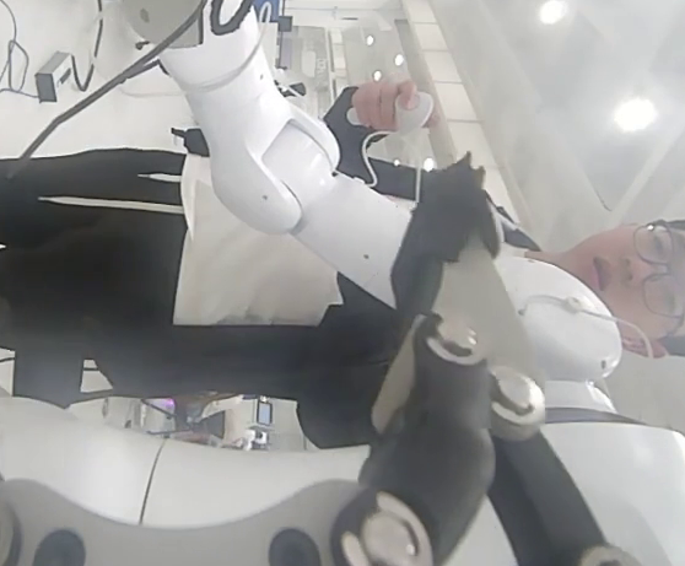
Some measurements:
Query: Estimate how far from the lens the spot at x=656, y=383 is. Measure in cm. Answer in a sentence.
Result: The distance between the camera and the spot at x=656, y=383 comes out to 477.5 cm.
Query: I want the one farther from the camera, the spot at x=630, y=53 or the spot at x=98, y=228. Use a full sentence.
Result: When the spot at x=630, y=53 and the spot at x=98, y=228 are compared by camera distance, the farther is the spot at x=630, y=53.
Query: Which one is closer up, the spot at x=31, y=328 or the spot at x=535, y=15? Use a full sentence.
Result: Looking at the spot at x=31, y=328 and the spot at x=535, y=15, what sits nearer the lens is the spot at x=31, y=328.
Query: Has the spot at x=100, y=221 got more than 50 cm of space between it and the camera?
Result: yes
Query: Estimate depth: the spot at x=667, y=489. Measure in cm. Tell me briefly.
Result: The depth at the spot at x=667, y=489 is 42.6 cm.
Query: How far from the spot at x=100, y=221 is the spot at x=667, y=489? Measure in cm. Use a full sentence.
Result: The segment joining the spot at x=667, y=489 and the spot at x=100, y=221 has a length of 74.1 cm.
